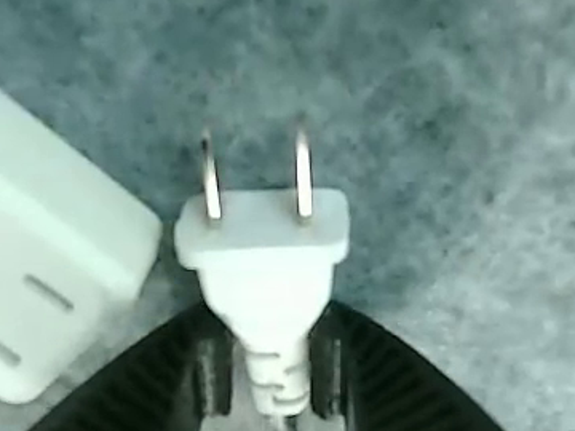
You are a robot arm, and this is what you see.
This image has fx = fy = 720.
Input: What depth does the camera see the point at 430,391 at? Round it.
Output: The depth is 10 cm.
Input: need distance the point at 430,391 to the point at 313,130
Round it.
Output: Best guess: 4 cm.
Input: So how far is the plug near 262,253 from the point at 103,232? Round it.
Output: About 2 cm, straight-line.
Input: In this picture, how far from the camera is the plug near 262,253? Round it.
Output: 10 cm.
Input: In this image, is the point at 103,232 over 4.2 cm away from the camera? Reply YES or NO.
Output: YES
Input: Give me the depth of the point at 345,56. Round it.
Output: It's 9 cm away.
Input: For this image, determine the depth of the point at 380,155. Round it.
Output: About 10 cm from the camera.
